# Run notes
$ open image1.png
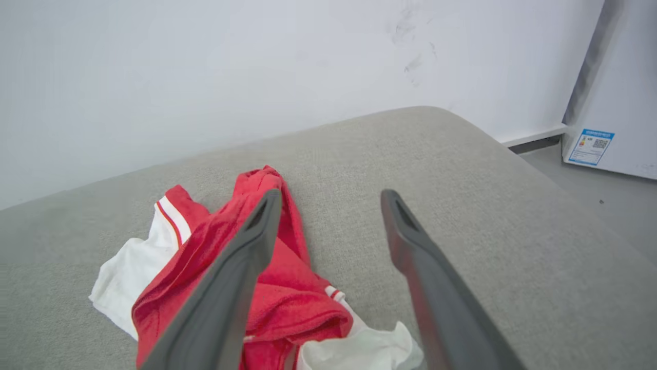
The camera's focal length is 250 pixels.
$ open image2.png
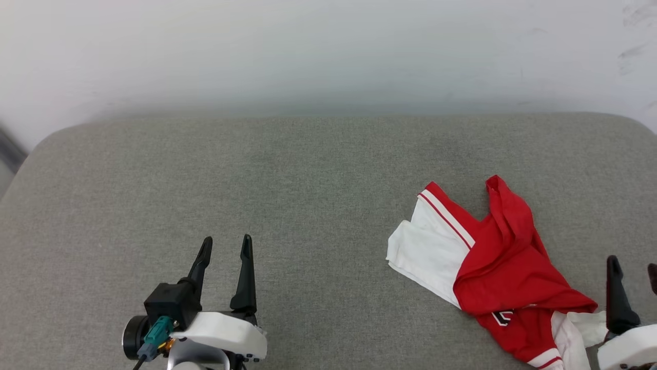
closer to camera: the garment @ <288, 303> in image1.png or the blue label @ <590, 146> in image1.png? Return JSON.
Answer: {"value": "garment"}
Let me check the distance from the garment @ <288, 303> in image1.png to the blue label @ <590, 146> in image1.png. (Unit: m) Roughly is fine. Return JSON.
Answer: {"value_m": 0.97}
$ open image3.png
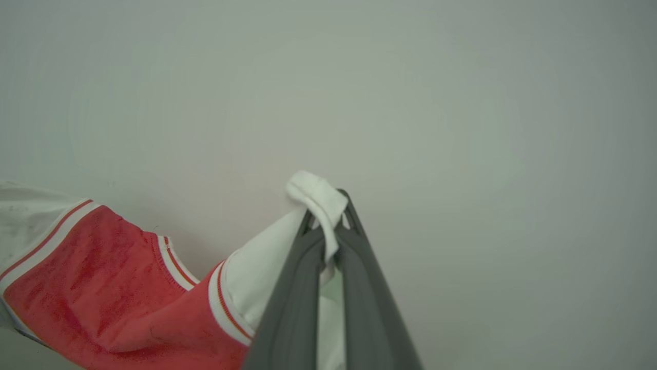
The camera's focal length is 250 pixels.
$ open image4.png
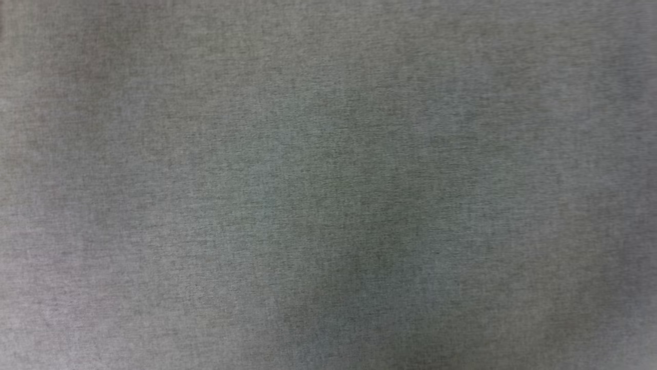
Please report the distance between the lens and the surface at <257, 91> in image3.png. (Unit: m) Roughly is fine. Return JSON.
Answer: {"value_m": 0.26}
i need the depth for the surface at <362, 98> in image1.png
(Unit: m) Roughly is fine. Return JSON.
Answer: {"value_m": 0.64}
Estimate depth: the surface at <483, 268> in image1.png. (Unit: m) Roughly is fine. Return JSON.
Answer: {"value_m": 0.21}
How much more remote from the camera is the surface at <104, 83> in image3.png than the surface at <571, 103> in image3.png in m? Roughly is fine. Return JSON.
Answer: {"value_m": 0.09}
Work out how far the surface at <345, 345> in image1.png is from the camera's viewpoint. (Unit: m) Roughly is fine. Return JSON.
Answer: {"value_m": 0.15}
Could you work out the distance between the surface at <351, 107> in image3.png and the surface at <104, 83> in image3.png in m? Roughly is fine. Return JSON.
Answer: {"value_m": 0.31}
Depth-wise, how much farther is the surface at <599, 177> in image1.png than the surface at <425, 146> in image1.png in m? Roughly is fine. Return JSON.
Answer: {"value_m": 0.34}
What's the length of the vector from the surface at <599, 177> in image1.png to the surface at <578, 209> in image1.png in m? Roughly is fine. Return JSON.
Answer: {"value_m": 0.72}
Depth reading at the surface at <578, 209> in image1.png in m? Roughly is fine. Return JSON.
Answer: {"value_m": 0.24}
